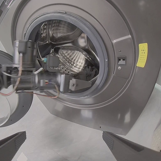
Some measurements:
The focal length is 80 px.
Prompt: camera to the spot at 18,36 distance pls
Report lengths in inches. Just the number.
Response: 9.7

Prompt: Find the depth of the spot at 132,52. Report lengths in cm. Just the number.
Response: 17.3

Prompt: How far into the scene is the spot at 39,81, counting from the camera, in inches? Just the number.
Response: 7.4

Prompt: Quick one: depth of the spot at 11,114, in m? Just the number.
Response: 0.330

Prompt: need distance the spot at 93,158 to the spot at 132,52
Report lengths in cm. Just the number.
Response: 53.5

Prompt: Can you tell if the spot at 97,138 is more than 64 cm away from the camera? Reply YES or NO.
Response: NO

